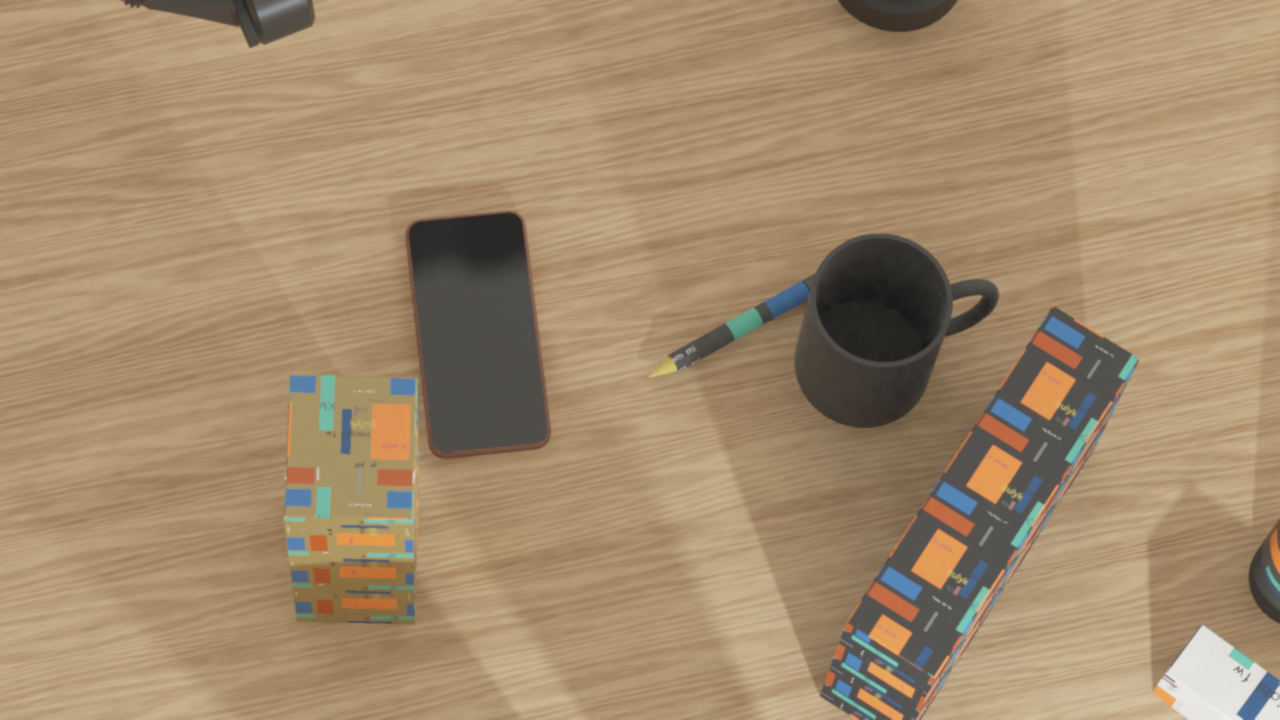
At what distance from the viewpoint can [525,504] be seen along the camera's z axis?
2361mm

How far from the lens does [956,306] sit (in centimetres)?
241.5

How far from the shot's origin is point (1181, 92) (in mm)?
2469

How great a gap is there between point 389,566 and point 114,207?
0.334m

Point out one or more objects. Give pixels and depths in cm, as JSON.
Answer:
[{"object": "mug", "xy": [879, 323], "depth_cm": 240.5}]

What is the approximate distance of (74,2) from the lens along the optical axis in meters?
2.453

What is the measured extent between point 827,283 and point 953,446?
12.9cm

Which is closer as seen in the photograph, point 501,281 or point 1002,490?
point 1002,490

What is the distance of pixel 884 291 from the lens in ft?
7.833

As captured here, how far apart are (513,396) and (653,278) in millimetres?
116

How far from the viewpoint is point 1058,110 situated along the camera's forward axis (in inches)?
96.90

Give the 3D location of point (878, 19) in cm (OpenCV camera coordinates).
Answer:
(14.7, -21.0, 245.6)

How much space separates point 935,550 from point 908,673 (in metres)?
0.069

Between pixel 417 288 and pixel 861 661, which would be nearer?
pixel 861 661

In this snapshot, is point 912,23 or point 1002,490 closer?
point 1002,490

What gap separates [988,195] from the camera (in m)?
2.440

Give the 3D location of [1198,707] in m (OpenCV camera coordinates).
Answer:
(0.323, 0.201, 2.308)

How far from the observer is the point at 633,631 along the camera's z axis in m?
2.338
